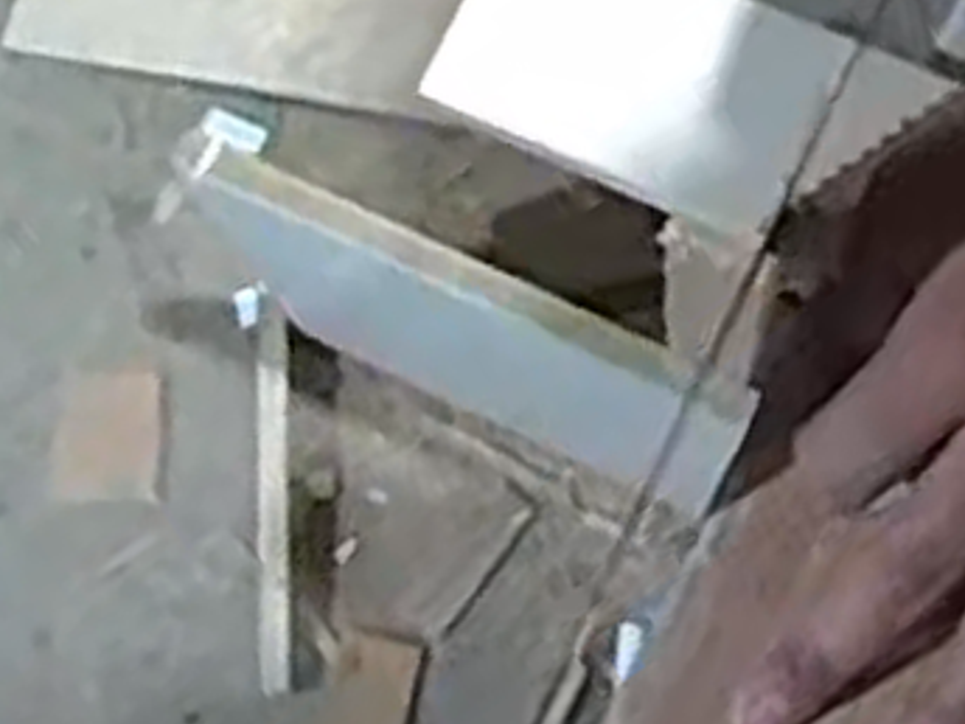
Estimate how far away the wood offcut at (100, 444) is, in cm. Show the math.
Edges: (106, 368), (106, 503)
True size: about 8.2 cm
Apparent size = 503 - 368 = 135 px
Focal length: about 1990 px
Depth = focal length * true size / apparent size = 1990 * 8.2 / 135 = 120.9 cm
